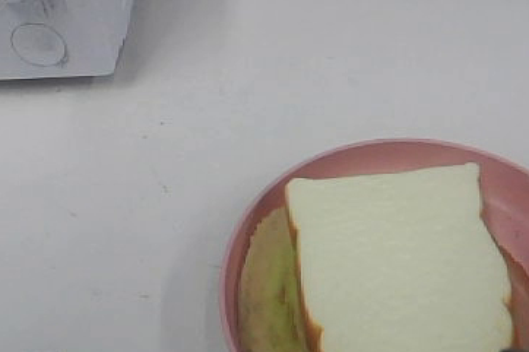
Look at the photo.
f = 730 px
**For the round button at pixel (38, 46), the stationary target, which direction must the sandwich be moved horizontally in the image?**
left

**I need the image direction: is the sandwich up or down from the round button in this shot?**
down

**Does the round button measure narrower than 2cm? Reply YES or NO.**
NO.

